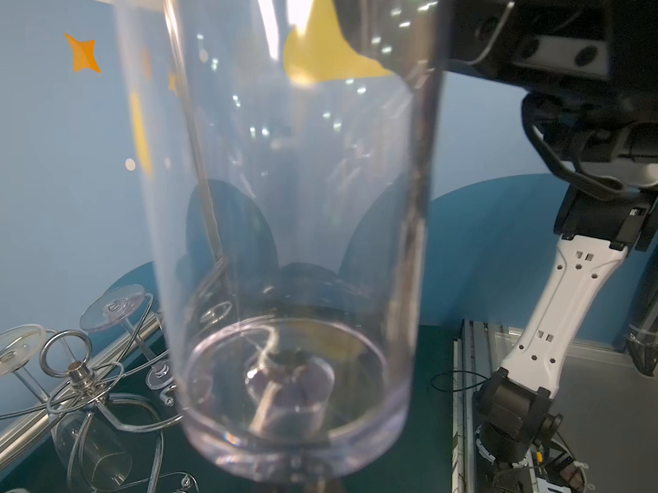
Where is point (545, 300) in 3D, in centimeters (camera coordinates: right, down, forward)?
(27.3, 6.7, 42.1)

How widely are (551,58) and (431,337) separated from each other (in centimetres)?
66.3

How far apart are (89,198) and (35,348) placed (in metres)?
0.438

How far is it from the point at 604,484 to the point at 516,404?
21.8 cm

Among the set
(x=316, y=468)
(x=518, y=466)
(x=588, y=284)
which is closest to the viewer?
(x=316, y=468)

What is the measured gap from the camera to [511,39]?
0.477 feet

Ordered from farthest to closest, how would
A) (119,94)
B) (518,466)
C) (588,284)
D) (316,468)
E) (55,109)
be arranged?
1. (119,94)
2. (55,109)
3. (518,466)
4. (588,284)
5. (316,468)

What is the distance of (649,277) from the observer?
642mm

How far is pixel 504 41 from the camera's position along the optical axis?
0.478ft

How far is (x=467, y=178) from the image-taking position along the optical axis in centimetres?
65.8

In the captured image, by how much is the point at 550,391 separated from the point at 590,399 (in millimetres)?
296

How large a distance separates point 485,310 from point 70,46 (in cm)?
98.6

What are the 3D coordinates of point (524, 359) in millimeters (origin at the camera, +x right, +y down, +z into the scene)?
(252, 139, 417)

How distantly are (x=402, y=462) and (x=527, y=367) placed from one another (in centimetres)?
23.2

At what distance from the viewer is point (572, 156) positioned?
260 mm

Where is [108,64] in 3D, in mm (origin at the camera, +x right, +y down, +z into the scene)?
(-452, -344, 610)

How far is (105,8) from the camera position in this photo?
605 millimetres

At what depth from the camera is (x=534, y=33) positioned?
14.3cm

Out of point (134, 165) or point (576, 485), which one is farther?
point (134, 165)

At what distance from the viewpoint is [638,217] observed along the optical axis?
38.8 cm

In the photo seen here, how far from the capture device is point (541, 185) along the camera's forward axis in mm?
628

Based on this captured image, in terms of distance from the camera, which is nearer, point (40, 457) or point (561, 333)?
point (561, 333)

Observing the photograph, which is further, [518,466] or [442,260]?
[442,260]
